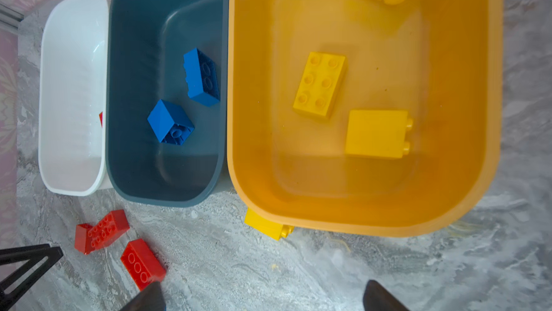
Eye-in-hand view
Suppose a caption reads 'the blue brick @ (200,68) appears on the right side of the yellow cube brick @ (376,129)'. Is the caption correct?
no

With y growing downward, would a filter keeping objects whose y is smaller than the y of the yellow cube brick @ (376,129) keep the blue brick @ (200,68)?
yes

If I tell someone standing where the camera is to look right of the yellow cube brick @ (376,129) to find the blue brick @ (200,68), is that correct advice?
no

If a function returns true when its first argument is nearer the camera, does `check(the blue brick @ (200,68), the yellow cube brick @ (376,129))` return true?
no

